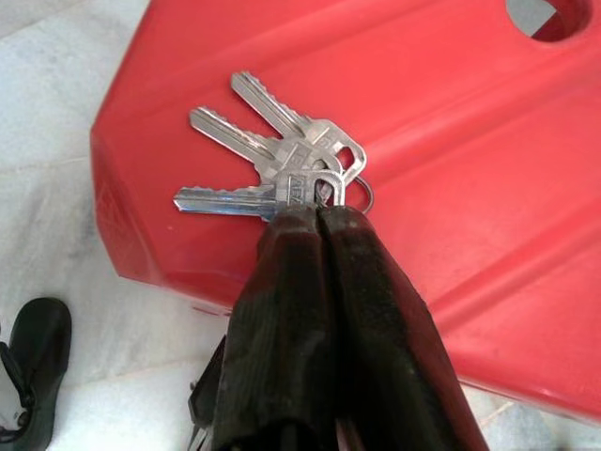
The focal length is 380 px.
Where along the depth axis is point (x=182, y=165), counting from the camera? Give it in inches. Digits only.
4.6
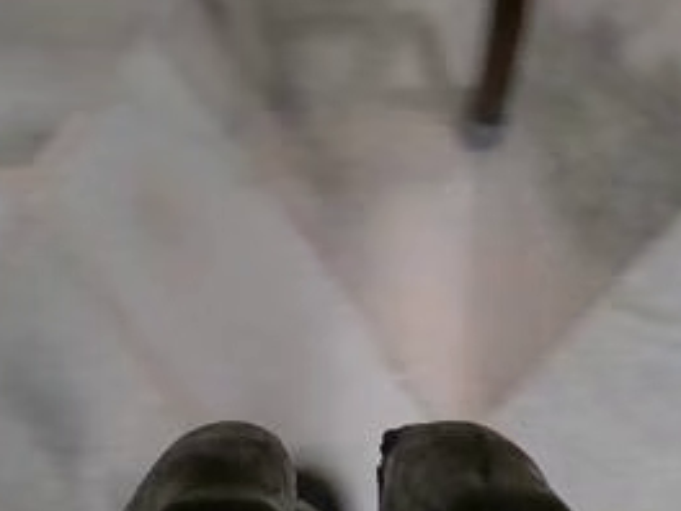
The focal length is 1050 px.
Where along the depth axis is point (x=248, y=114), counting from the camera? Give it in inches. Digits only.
25.2
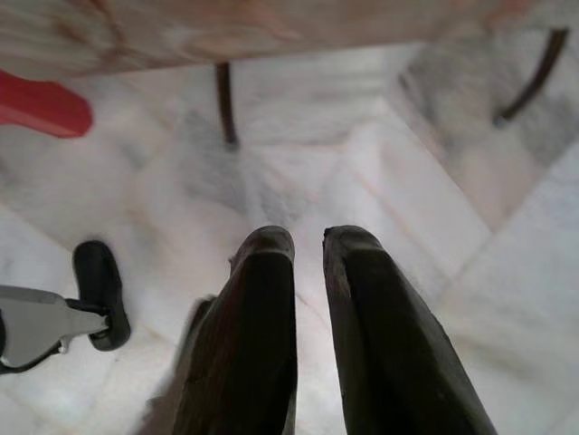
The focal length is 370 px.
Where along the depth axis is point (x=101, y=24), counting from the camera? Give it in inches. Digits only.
11.4
